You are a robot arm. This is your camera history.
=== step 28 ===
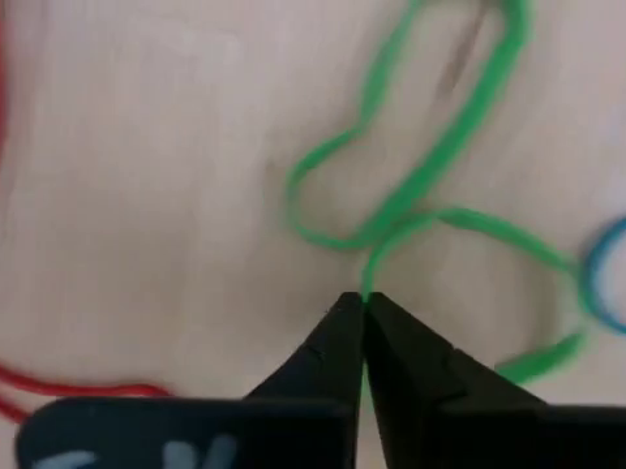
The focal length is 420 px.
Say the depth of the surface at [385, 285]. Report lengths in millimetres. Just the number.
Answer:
108
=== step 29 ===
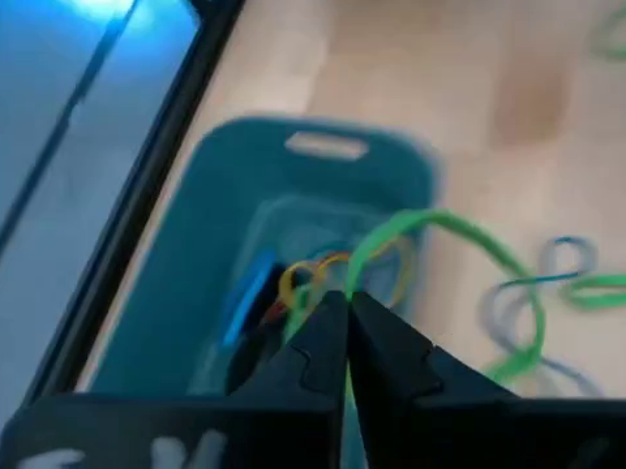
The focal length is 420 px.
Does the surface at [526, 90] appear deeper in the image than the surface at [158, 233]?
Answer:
Yes
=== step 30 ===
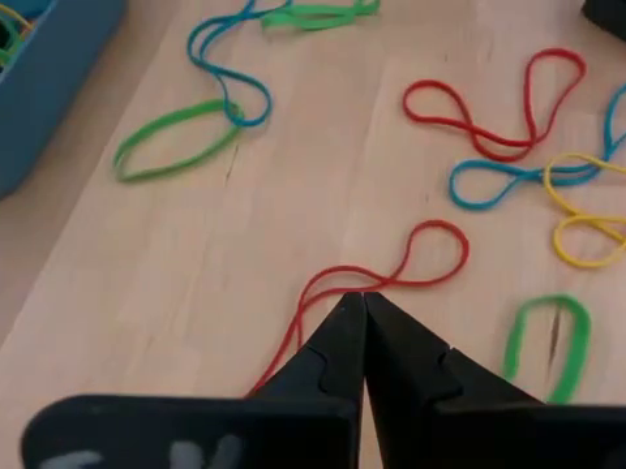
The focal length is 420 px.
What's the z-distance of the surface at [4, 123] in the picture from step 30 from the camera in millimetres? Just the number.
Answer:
203
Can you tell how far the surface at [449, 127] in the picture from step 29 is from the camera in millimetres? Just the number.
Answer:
312
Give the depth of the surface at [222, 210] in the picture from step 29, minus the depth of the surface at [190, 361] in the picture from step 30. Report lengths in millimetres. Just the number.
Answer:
103
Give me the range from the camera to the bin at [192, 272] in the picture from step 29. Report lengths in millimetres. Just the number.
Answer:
267
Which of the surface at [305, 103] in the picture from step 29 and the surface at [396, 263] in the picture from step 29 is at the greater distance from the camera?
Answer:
surface at [305, 103] in the picture from step 29
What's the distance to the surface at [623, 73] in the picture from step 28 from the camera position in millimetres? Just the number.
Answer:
104
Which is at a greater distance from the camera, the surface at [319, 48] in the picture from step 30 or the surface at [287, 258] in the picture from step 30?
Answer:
surface at [319, 48] in the picture from step 30
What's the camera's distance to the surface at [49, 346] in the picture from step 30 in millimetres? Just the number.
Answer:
189
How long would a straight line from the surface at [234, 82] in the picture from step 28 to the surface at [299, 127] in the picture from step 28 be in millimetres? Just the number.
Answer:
19
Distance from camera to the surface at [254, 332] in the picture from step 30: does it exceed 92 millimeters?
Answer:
Yes
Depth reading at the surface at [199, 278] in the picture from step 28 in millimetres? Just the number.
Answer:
106
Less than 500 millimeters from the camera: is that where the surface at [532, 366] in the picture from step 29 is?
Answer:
Yes
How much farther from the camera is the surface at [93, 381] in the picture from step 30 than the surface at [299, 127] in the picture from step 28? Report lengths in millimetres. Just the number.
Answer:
79
